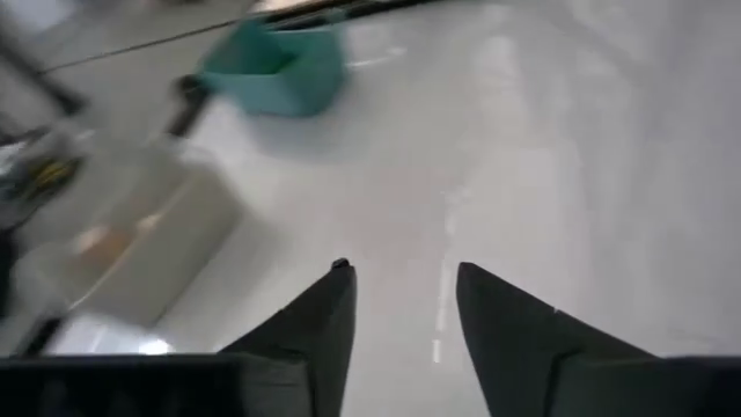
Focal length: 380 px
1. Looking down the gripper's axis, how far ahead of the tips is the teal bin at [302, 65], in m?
I'd say 0.395 m.
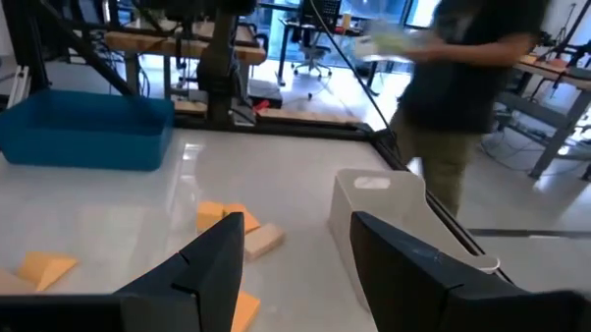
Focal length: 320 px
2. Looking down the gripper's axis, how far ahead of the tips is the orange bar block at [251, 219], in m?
I'd say 0.297 m.
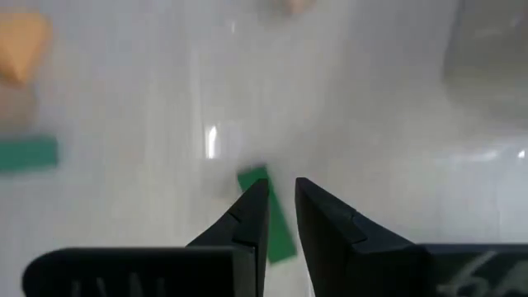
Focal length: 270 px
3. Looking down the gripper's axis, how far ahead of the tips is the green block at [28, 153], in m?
I'd say 0.096 m.
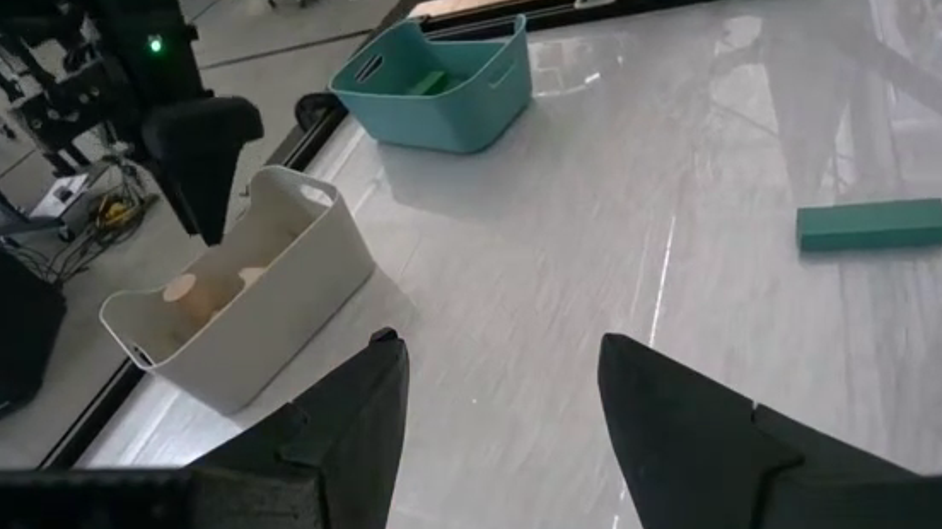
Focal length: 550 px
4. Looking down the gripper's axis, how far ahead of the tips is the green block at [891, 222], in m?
I'd say 0.209 m.
